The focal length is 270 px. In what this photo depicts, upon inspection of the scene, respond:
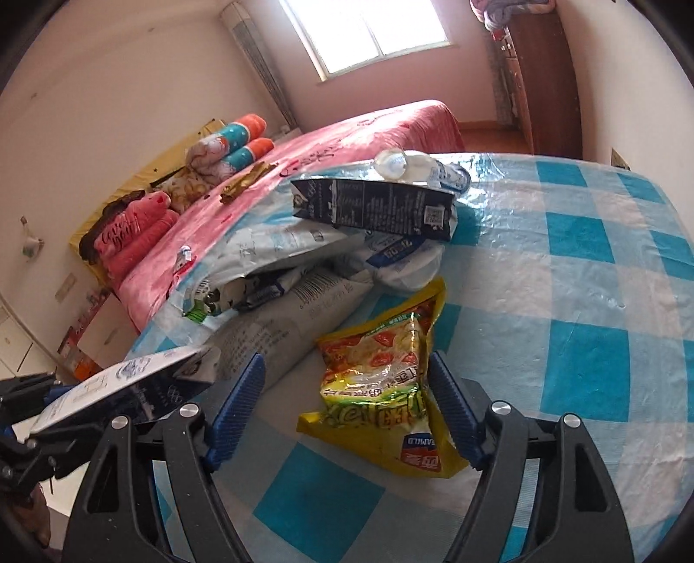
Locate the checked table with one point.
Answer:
[585,346]

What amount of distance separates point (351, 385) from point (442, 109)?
62.04 inches

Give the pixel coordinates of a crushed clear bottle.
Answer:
(392,162)

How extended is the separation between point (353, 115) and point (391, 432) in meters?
2.98

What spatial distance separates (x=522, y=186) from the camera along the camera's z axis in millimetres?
208

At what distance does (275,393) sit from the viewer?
0.16 m

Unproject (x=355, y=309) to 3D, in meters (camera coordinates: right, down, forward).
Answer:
(0.004, 0.015, 0.181)

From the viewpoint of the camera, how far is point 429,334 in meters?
0.12

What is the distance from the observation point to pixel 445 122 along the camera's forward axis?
3.868 feet

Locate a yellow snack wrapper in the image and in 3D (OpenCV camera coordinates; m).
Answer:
(382, 372), at (0.014, 0.037, 0.112)

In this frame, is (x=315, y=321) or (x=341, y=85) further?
(x=341, y=85)

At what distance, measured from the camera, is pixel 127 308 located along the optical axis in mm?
1028

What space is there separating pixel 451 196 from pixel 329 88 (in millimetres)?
2941

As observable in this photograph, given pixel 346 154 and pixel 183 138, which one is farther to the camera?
pixel 183 138

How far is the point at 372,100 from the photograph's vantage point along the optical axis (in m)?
2.20

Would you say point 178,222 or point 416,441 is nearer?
point 416,441

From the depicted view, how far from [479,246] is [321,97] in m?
3.01

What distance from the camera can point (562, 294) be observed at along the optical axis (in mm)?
125

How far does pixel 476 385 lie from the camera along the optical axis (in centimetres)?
8.6

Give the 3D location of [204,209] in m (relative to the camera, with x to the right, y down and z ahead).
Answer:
(-0.823, -0.438, 1.312)
